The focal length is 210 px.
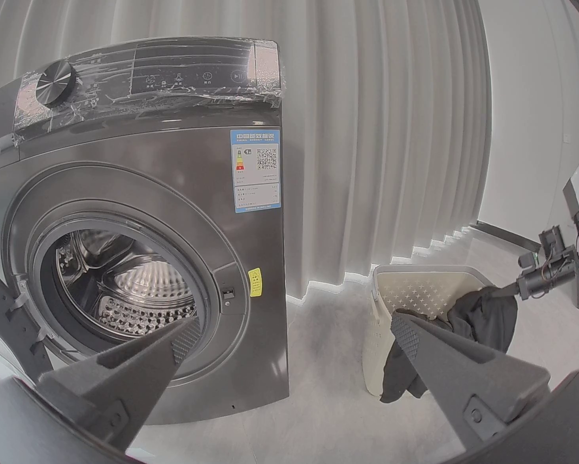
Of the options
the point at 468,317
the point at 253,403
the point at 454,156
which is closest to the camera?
the point at 468,317

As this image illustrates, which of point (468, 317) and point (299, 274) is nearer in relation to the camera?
point (468, 317)

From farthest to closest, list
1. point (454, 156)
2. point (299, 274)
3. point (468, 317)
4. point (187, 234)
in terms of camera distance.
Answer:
point (454, 156), point (299, 274), point (468, 317), point (187, 234)

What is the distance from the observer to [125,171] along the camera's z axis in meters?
0.203

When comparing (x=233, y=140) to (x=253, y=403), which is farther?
(x=253, y=403)

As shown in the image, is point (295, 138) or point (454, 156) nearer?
point (295, 138)

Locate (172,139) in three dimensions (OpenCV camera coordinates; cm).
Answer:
(-13.9, -10.7, 20.8)

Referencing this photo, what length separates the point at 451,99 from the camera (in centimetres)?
91.8

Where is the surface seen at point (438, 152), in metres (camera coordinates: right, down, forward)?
(0.922, -0.478, 1.036)

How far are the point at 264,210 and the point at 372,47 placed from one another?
91.9 centimetres

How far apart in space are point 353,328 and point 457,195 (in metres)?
1.342

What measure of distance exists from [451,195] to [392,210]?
2.176 feet

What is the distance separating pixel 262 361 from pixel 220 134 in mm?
445

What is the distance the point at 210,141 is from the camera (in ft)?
0.742

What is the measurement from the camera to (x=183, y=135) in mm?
211

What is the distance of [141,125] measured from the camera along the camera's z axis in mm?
187

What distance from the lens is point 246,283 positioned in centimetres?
32.3

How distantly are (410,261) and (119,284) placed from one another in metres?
1.479

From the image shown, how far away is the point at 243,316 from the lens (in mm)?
347

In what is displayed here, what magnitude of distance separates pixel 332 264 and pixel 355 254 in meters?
0.149

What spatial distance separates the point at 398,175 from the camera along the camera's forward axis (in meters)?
0.952

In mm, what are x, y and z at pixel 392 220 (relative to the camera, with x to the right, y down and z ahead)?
(566, -56, 1053)

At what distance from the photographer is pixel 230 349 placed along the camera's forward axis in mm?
368
